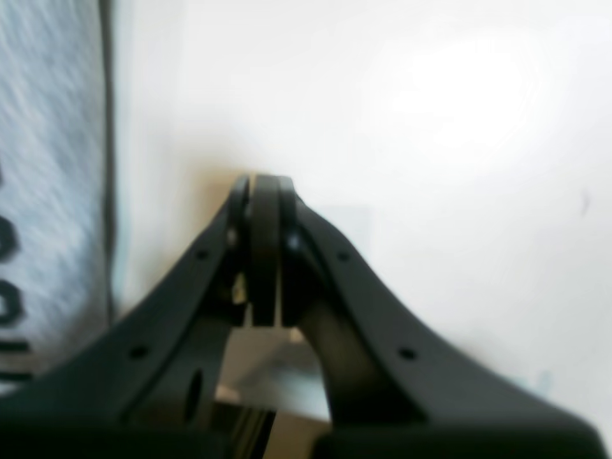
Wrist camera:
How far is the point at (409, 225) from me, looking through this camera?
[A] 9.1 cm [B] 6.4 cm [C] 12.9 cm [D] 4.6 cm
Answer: C
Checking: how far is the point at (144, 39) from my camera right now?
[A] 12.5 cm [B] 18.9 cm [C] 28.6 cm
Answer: A
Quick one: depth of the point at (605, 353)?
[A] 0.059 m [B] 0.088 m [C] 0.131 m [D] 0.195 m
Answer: C
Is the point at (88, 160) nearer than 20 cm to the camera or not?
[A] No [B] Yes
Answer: B
